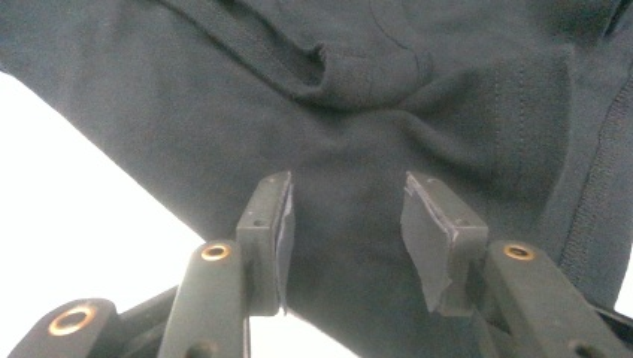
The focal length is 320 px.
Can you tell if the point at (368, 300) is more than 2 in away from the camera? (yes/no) Yes.
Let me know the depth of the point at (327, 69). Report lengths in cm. 12.2 cm.
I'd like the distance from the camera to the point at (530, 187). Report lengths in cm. 10.4 cm.
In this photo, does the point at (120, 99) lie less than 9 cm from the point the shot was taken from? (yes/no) No.
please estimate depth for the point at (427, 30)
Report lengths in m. 0.154 m.
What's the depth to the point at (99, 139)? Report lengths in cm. 10.5 cm.
